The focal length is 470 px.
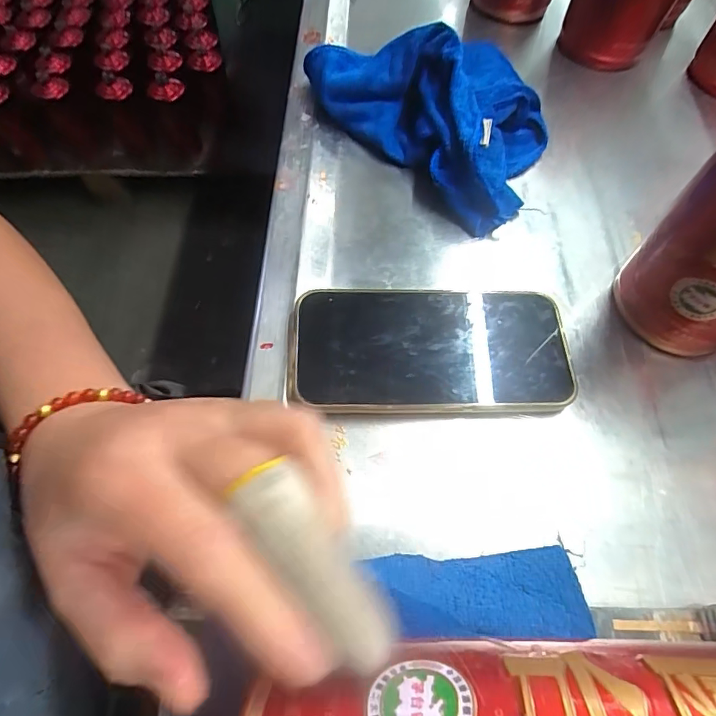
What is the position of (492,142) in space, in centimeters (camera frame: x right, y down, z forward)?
(9.2, -14.7, 32.1)

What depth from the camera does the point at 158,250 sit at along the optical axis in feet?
4.22

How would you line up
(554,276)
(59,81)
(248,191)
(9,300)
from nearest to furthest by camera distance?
(9,300) < (554,276) < (59,81) < (248,191)

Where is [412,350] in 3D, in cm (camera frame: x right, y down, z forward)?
(3.2, -0.4, 27.2)

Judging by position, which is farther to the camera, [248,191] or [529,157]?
[248,191]

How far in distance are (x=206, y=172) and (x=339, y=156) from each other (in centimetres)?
94.0

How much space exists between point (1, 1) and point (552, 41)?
127.3cm

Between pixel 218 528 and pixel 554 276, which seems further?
pixel 554 276

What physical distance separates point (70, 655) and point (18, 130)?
128.7 centimetres

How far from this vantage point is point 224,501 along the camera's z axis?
135mm

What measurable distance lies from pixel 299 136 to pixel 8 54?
1074mm

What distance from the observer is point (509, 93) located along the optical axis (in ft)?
1.11

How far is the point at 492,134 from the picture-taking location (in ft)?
1.05

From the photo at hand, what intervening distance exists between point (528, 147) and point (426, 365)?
0.678 feet

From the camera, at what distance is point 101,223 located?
124.6cm

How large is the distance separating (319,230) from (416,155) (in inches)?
3.60

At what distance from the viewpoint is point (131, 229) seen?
125.1 cm

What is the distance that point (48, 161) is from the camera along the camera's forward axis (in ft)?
3.70

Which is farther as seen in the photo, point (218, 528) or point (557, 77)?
point (557, 77)

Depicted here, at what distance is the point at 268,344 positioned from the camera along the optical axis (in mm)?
277

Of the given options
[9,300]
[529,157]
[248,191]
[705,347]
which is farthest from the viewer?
[248,191]

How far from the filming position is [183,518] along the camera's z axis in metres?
0.13

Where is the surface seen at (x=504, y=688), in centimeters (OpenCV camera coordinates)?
(3.8, 8.7, 12.4)
